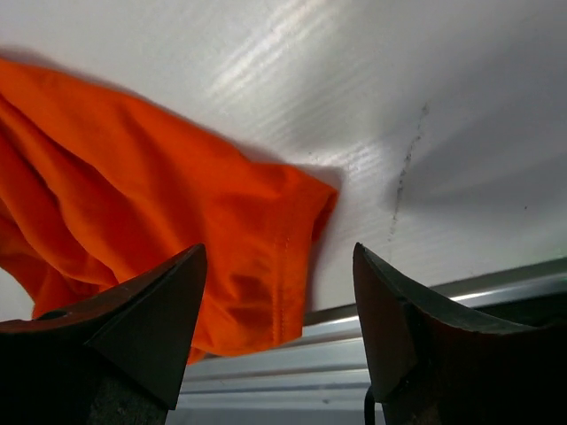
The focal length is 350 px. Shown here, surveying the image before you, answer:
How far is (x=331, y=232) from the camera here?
0.18m

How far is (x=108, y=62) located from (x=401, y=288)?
184mm

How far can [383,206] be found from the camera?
163 mm

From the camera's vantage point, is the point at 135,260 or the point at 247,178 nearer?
the point at 247,178

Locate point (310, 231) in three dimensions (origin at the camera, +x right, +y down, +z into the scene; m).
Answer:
(0.010, 0.011, 0.178)

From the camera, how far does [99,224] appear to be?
230 mm

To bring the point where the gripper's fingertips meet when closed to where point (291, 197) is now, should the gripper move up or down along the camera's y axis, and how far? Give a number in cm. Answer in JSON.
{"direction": "up", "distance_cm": 2.5}

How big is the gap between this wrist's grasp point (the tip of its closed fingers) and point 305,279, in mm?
53

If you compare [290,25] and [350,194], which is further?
[350,194]

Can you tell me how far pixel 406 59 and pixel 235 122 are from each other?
0.08 meters

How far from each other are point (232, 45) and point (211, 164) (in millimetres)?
61

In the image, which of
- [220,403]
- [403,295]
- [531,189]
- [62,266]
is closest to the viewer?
[403,295]

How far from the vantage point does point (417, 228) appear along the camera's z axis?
6.35 inches

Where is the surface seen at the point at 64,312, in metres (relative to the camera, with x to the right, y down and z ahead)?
(-0.051, 0.023, 0.078)

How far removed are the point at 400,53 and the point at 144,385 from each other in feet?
0.44

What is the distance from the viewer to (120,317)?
7.6 centimetres

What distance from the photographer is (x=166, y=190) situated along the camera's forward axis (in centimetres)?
20.5

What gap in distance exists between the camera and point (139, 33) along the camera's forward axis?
0.542 ft

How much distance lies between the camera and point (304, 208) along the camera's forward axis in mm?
173

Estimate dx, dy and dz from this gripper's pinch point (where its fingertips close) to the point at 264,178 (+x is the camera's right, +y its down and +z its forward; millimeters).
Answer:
(-8, -35, 28)

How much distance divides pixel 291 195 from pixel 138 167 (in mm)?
95

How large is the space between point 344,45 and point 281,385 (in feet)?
0.90

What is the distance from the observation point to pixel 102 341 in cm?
6.9

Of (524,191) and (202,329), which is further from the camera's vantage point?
(202,329)

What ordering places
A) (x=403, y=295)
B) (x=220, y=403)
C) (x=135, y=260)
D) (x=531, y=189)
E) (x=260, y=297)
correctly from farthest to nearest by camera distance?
(x=220, y=403) → (x=135, y=260) → (x=260, y=297) → (x=531, y=189) → (x=403, y=295)

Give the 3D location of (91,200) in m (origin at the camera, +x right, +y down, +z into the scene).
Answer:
(-0.133, -0.007, 0.231)

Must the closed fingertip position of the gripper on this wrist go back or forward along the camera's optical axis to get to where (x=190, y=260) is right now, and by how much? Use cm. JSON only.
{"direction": "back", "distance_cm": 2.4}
